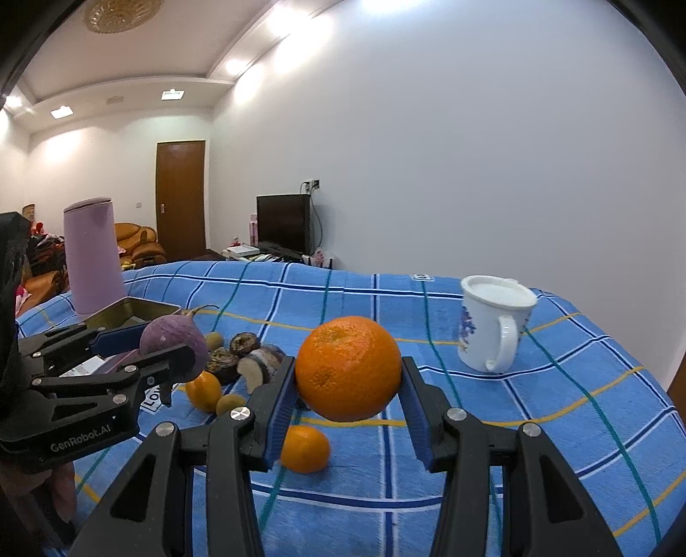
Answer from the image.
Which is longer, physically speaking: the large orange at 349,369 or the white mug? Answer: the white mug
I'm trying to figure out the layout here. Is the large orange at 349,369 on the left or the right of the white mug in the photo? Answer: left
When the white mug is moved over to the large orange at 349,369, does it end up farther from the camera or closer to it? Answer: closer
